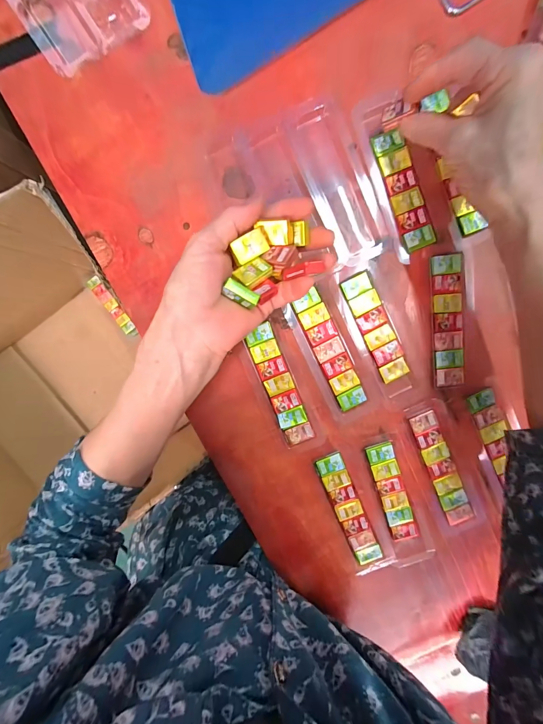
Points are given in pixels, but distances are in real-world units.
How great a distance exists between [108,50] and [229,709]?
475 millimetres

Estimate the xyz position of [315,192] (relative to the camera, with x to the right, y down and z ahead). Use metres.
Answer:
(0.039, -0.150, 0.280)

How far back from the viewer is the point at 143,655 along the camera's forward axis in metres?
0.19

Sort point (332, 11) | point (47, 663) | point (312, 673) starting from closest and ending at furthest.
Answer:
1. point (47, 663)
2. point (312, 673)
3. point (332, 11)

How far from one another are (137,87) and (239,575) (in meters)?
0.43

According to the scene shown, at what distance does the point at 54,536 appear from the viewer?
0.779 ft

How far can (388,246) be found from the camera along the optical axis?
284mm

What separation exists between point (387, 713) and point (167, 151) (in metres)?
0.44

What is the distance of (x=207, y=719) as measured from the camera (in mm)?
158

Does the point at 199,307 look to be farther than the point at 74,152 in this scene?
No

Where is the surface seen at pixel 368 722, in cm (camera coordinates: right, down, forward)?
(5.6, 20.8, 18.3)

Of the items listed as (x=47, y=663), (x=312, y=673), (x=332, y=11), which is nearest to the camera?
(x=47, y=663)

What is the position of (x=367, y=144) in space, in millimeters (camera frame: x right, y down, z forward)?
(82, -186, 271)

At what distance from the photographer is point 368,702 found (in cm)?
19.1

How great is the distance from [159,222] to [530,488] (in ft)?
1.20

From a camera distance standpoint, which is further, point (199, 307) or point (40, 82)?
point (40, 82)

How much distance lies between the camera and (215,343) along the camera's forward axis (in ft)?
0.70

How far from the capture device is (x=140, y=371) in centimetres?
22.0

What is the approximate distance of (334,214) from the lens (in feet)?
0.93

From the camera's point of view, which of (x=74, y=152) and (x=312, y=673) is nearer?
(x=312, y=673)

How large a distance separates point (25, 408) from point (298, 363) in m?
0.70

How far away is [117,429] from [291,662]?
0.637 feet

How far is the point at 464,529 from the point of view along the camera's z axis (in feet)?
1.05
